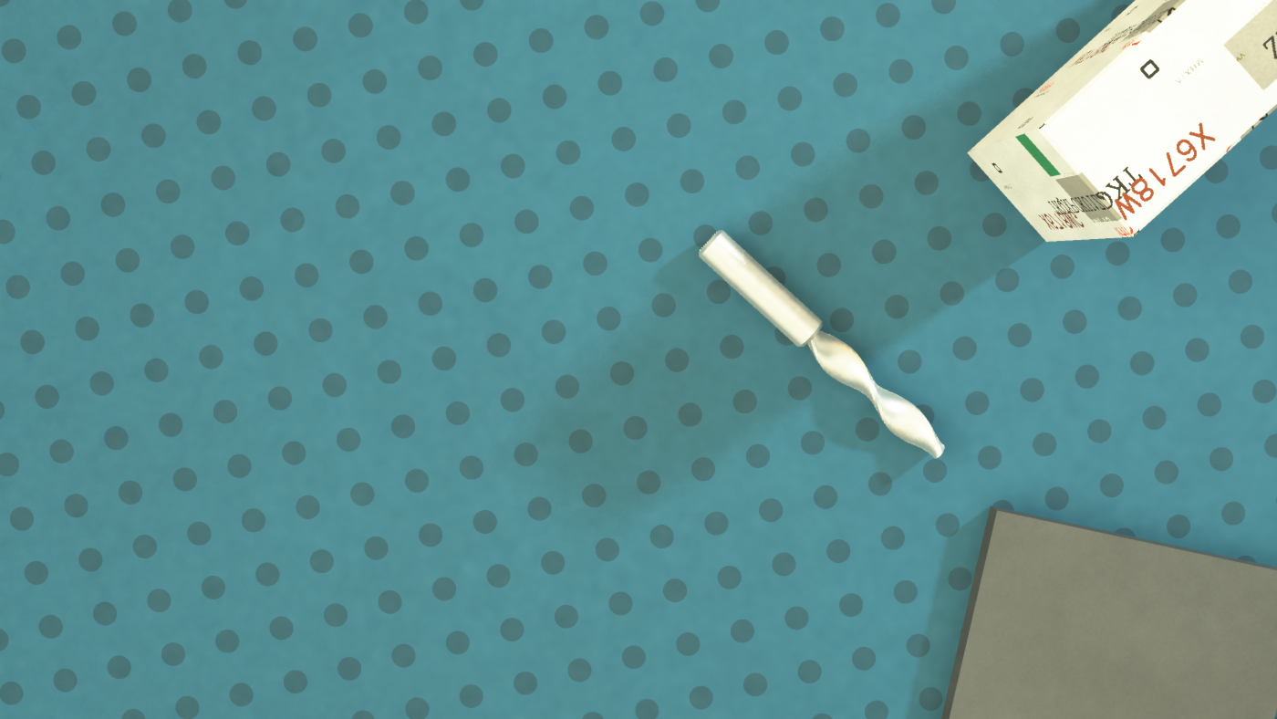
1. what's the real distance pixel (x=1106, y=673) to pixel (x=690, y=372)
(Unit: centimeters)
13
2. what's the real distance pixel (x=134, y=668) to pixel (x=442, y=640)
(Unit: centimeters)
8
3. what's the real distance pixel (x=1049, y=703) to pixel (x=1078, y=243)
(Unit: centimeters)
12
